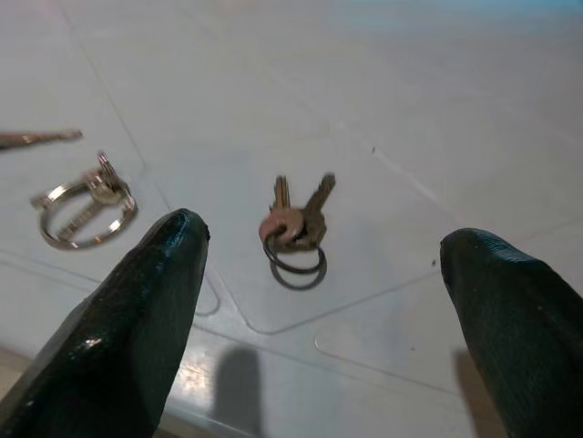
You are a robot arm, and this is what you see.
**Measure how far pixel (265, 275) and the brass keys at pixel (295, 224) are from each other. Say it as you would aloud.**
Three centimetres

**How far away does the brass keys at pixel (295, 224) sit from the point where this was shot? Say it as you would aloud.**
Seventeen centimetres

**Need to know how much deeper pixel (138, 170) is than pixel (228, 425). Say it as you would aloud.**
Eight centimetres

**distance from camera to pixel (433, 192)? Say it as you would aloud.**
Nineteen centimetres

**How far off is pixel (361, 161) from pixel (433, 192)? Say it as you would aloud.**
Four centimetres

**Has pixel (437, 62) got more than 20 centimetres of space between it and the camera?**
Yes

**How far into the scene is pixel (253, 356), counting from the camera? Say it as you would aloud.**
Thirteen centimetres

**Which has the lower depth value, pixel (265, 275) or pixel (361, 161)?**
Pixel (265, 275)

